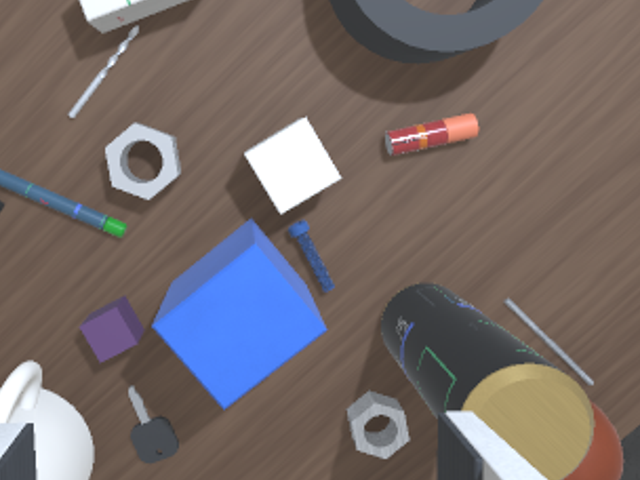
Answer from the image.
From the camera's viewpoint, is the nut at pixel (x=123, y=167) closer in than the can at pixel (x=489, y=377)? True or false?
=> False.
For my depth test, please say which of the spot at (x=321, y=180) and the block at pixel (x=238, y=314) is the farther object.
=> The spot at (x=321, y=180).
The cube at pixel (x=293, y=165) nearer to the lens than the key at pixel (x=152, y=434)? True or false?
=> True.
